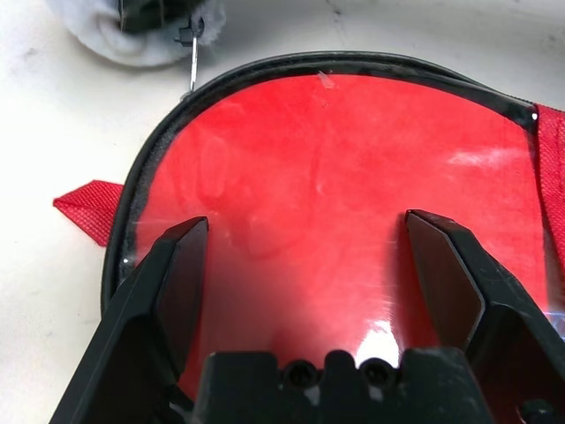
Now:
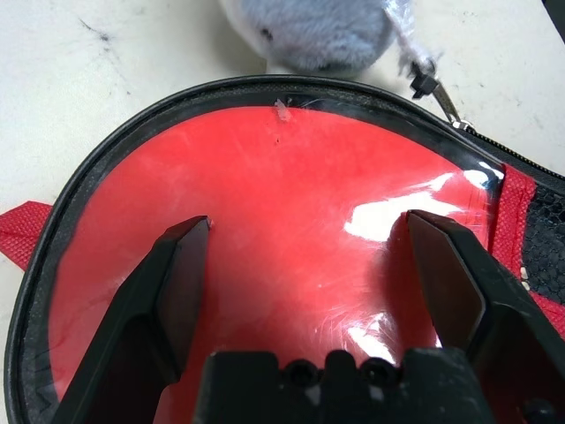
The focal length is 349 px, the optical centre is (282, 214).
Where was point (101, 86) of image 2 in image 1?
hidden
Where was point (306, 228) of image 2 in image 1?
[492, 250]
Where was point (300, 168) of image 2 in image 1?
[495, 194]
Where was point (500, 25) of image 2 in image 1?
out of view
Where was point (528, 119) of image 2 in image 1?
out of view
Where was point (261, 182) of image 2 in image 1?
[456, 195]
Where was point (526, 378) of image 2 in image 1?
on the gripper
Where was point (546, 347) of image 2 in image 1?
on the gripper
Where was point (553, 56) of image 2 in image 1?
out of view
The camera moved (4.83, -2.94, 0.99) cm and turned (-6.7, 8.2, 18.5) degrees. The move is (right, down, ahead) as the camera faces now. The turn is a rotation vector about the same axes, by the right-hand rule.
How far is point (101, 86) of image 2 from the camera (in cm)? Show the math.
Match in image 1: hidden, so can't triangulate
Depth ≈ 15.6 cm
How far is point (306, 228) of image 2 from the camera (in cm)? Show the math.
Match in image 1: (492, 250)
Lens distortion: small
Without the rotation = (492, 250) rotated by (6.7, -8.2, -18.5) degrees = (425, 152)
Parallax in x = 425 − 306 = 119 px
Pixels from centre = 425 − 282 = 143 px
Depth = (focal length × move right − pixels from centre × move ahead) ÷ parallax = (349 × 4.83 − 143 × 0.99) ÷ 119 = (1685.67 − 141.57) ÷ 119 = 1544.1 ÷ 119 = 13.0 cm
